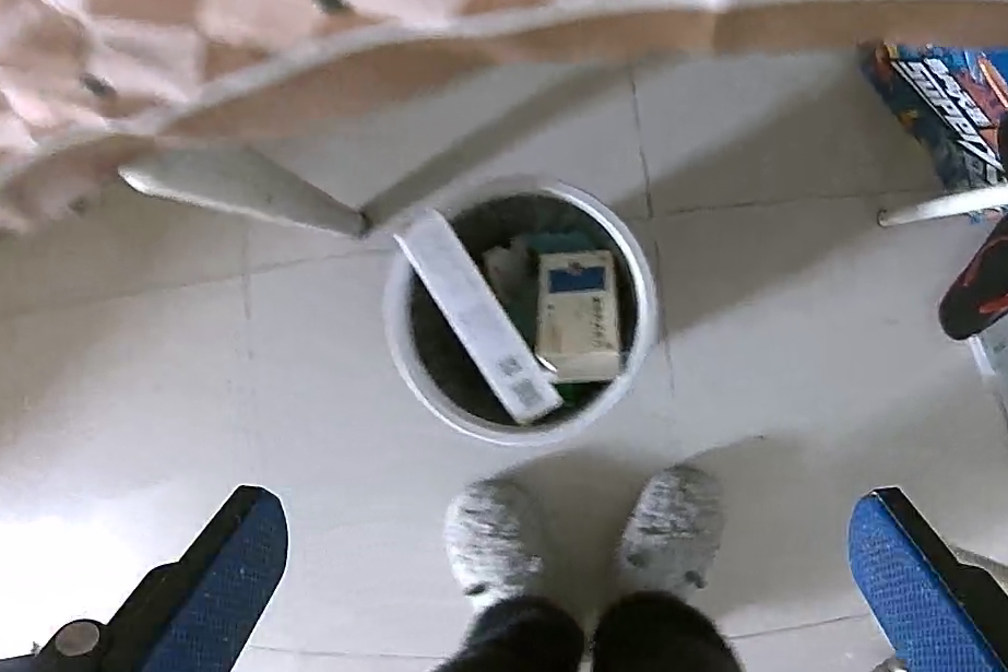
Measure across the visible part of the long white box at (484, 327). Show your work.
Actual span ≈ 21.0 cm
Opposite edges: (410, 220), (545, 415)
Apparent span = √((545 - 410)² + (415 - 220)²) = 237 px
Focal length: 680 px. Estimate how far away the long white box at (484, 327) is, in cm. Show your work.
Depth = focal length × actual span / apparent span = 680 × 21.0 / 237 = 60.3 cm
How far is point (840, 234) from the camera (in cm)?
83.6
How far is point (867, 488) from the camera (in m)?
0.811
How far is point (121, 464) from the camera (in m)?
0.894
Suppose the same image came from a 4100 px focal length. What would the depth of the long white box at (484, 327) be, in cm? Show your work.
Depth = focal length × actual span / apparent span = 4100 × 21.0 / 237 = 363.3 cm
